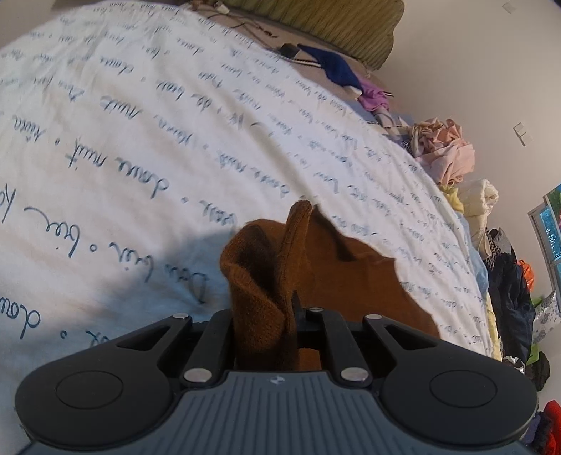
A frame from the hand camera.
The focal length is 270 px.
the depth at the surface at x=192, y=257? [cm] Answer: 19 cm.
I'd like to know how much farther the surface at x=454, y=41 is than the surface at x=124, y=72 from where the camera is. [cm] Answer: 112 cm.
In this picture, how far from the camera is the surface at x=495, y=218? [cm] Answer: 162 cm.
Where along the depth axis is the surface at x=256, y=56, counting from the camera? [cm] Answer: 40 cm.
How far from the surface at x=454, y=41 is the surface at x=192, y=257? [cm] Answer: 233 cm.
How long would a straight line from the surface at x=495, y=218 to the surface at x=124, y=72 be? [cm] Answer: 235 cm.
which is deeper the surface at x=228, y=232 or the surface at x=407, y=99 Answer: The surface at x=407, y=99.
